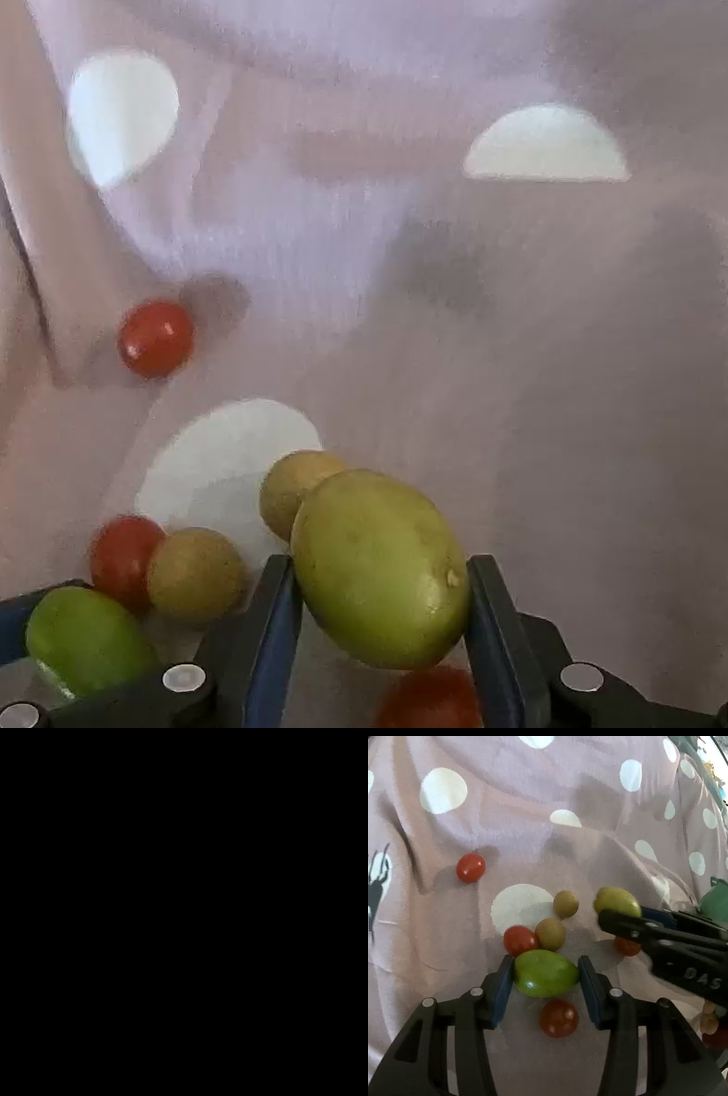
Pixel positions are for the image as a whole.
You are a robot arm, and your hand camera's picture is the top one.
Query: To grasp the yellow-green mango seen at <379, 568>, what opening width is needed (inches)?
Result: 1.2in
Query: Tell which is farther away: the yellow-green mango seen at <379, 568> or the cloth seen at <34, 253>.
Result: the cloth
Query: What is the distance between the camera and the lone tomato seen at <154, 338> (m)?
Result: 0.206m
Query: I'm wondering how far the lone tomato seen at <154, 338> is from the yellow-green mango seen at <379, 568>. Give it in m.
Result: 0.149m
